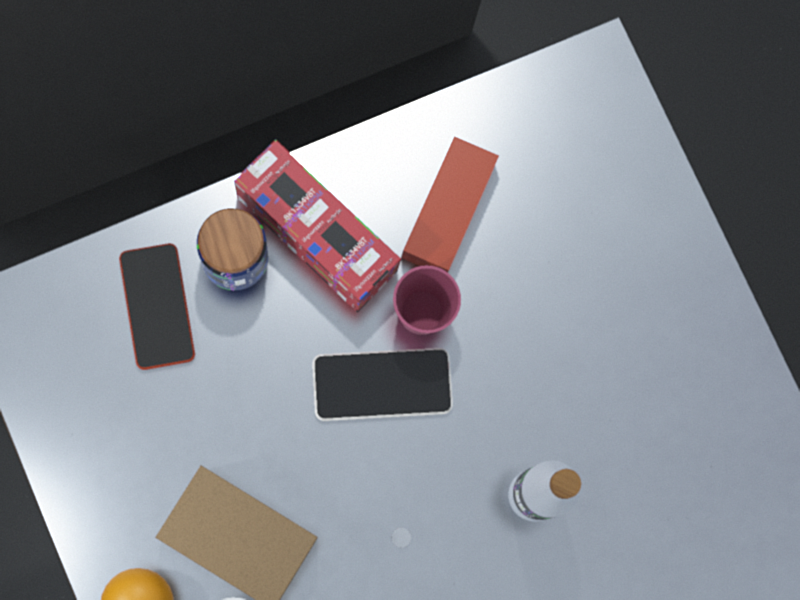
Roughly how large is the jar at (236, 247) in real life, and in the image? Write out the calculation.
Actual span ≈ 7.6 cm
Endpoints: (199, 257), (265, 240)
Apparent span = √((265 − 199)² + (257 − 240)²) = 68 px
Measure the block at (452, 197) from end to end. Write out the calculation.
Actual span ≈ 15.7 cm
Endpoints: (423, 265), (476, 145)
Apparent span = √((476 − 423)² + (265 − 145)²) = 131 px
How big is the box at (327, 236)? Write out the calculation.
Actual span ≈ 20.6 cm
Endpoints: (251, 163), (381, 287)
Apparent span = √((381 − 251)² + (287 − 163)²) = 180 px
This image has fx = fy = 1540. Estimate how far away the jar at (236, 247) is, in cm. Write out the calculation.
Distance from the camera = focal length × actual span / apparent span = 1540 × 7.6 / 68 = 172.1 cm
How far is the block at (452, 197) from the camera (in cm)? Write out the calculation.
Distance from the camera = focal length × actual span / apparent span = 1540 × 15.7 / 131 = 184.6 cm
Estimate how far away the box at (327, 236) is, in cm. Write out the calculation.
Distance from the camera = focal length × actual span / apparent span = 1540 × 20.6 / 180 = 176.2 cm
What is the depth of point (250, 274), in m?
1.74
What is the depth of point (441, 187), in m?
1.80
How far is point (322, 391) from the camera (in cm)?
178.6
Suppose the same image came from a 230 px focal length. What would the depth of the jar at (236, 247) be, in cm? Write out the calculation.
Distance from the camera = focal length × actual span / apparent span = 230 × 7.6 / 68 = 25.7 cm
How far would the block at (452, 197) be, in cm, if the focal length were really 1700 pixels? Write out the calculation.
Distance from the camera = focal length × actual span / apparent span = 1700 × 15.7 / 131 = 203.7 cm
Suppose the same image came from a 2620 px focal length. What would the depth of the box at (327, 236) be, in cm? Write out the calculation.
Distance from the camera = focal length × actual span / apparent span = 2620 × 20.6 / 180 = 299.8 cm
